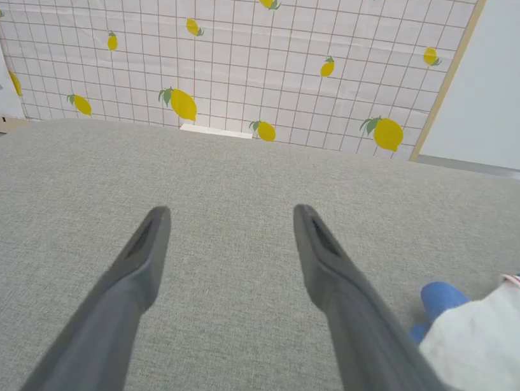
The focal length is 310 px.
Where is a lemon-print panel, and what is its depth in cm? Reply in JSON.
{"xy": [220, 59], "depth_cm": 82.7}
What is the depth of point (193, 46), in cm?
82.4
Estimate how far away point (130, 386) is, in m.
0.16
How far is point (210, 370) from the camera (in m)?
0.17
